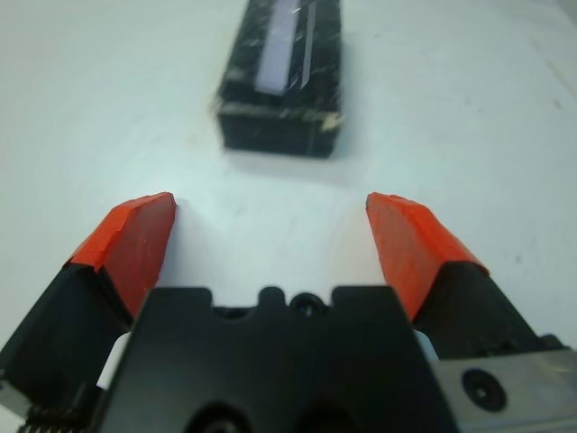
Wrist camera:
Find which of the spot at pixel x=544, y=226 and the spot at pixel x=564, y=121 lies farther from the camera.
The spot at pixel x=564, y=121.

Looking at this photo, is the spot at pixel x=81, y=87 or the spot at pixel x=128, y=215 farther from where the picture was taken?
The spot at pixel x=81, y=87.

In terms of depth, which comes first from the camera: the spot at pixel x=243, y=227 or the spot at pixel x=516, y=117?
The spot at pixel x=243, y=227.

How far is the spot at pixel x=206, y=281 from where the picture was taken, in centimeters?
11.2 cm.

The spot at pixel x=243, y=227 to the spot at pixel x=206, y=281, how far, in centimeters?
2.9 cm.

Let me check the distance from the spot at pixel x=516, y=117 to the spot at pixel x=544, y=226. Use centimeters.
7.6 cm.

